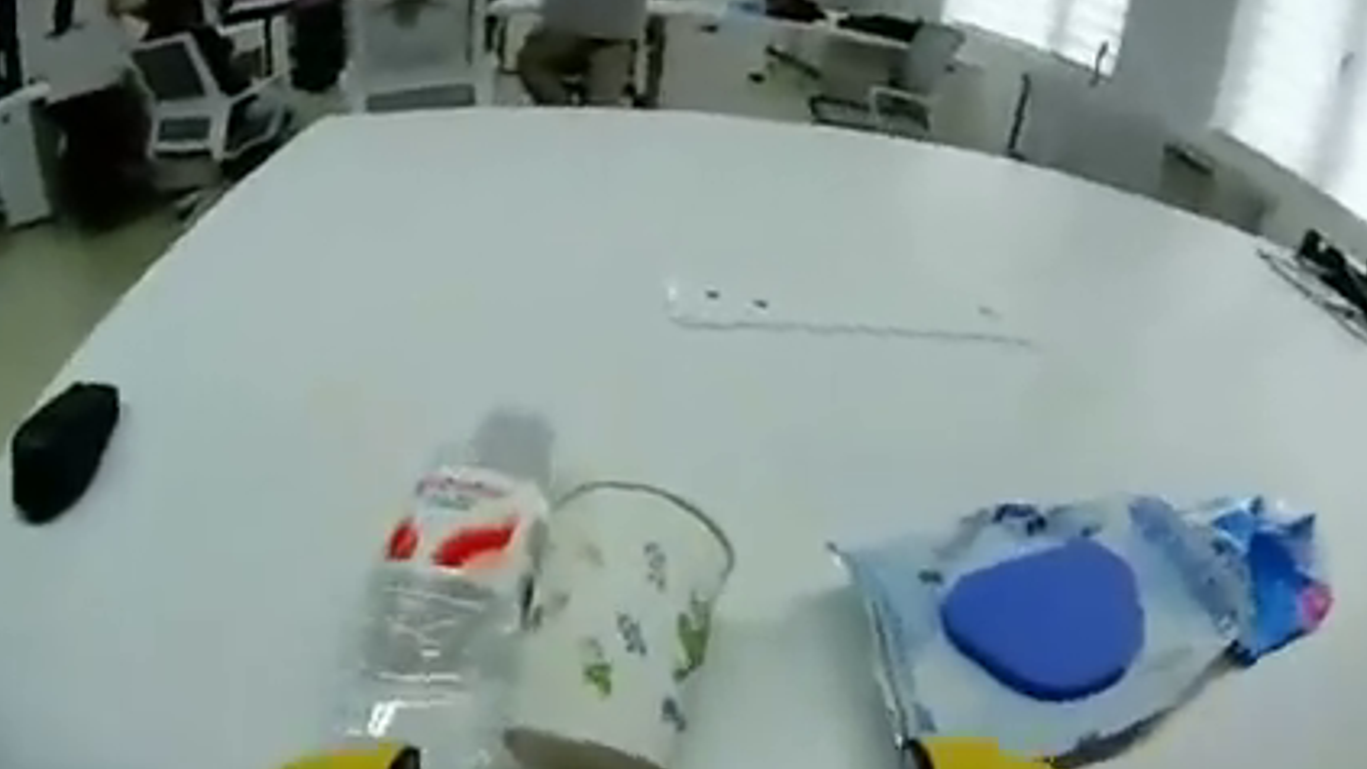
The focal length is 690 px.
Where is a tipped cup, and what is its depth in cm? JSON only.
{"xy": [625, 631], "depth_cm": 18.7}
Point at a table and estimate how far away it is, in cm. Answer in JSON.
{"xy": [961, 198], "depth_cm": 73.6}
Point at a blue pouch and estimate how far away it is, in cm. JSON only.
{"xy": [1074, 618], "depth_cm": 25.5}
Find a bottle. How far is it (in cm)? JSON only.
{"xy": [447, 599], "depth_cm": 19.8}
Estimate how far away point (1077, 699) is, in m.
0.23
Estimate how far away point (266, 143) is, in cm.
229.7
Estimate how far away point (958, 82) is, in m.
2.58
